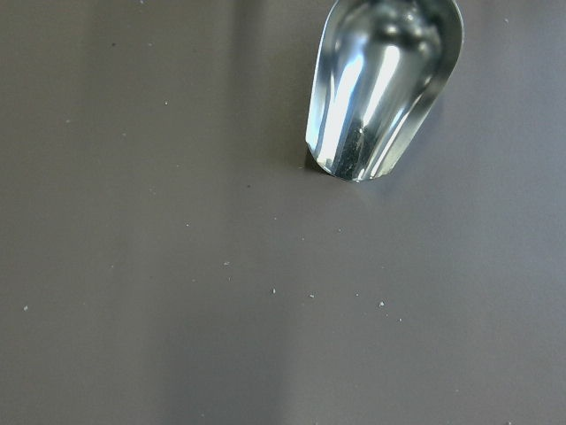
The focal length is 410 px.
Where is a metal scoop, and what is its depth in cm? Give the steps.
Location: (390, 52)
Endpoints: (315, 74), (436, 96)
Apparent span = √((436 - 315)² + (96 - 74)²) = 123 px
Actual span ≈ 9.0 cm
Depth = focal length × actual span / apparent span = 410 × 9.0 / 123 = 30.0 cm
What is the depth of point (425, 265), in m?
0.309
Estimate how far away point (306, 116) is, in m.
0.327
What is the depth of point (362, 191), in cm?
31.8
